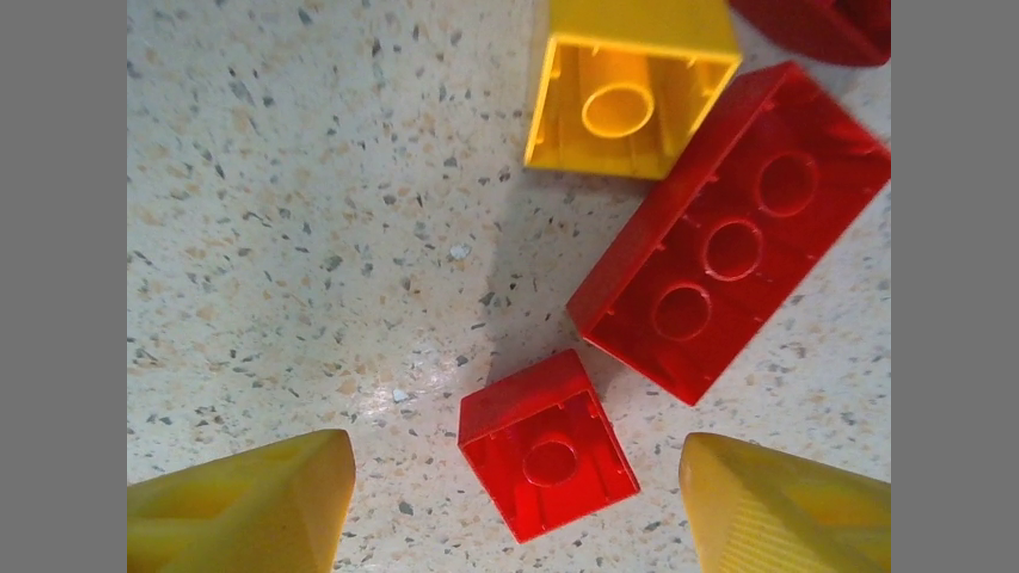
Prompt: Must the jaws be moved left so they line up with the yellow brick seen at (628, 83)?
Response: no

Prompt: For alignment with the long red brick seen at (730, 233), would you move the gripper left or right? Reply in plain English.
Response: The long red brick seen at (730, 233) is positioned to the gripper's right.

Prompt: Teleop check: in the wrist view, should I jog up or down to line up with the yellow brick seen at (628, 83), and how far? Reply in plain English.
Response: In end-effector coordinates, the vertical delta from the gripper's pointing axis to the yellow brick seen at (628, 83) is 67 mm up.

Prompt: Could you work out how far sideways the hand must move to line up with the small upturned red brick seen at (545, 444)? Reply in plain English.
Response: In the left-right direction, the small upturned red brick seen at (545, 444) is displaced from the claw by 7 mm to the right.

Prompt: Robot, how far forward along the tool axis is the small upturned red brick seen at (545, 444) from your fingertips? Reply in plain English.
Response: Depth-wise, along the approach, the small upturned red brick seen at (545, 444) lies in front of the fingers by 13 mm.

